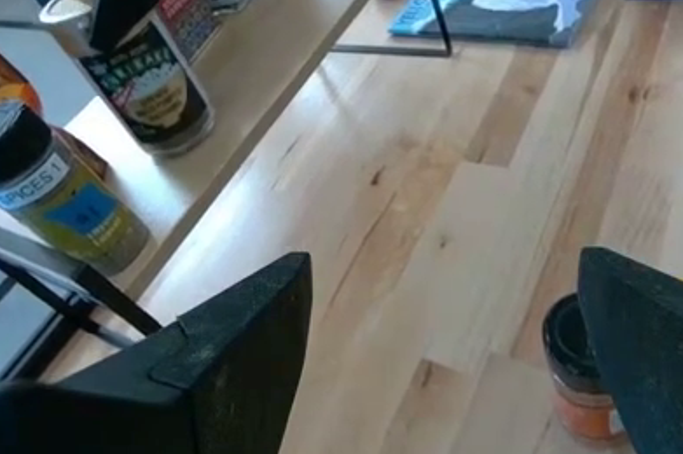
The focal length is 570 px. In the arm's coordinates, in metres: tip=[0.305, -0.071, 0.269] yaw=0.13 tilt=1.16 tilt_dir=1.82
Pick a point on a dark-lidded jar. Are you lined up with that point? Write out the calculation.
Dark-lidded jar: pixel (7, 154)
Going straight down, the gripper lands: below the image
Offset right in the image ≈ -0.206 m
Offset up in the image ≈ 0.133 m
Image right, in the arm's axes = (cos(yaw), sin(yaw)) = (cos(0.13), sin(0.13)) = (0.992, 0.130)
Image up, in the arm's axes = (-sin(yaw), cos(yaw)) = (-0.130, 0.992)
Move = offset right × image right + offset up × image up = -0.206 × (0.992, 0.130) + 0.133 × (-0.130, 0.992) = (-0.222, 0.105) m
Target = tip + move = (0.305, -0.071) + (-0.222, 0.105) = (0.083, 0.034) m
Length of the move = √((-0.222)² + 0.105²) = 0.246 m
Lined up (within 0.02 m)? 0.246 ≥ 0.02, so no
